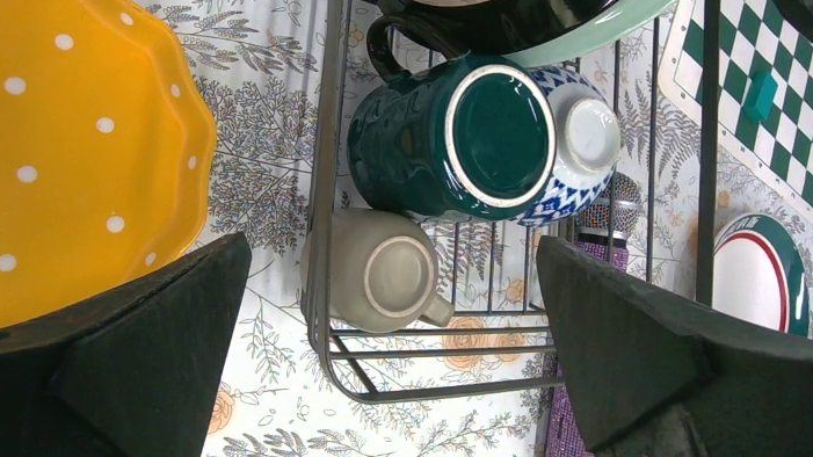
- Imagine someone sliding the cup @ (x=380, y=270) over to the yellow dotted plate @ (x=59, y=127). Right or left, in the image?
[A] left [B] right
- A
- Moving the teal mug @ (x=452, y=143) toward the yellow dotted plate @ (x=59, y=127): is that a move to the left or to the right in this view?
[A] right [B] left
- B
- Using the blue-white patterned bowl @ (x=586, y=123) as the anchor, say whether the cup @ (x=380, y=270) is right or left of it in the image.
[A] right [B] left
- B
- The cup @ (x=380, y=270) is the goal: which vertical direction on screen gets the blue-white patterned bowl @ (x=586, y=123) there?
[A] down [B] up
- A
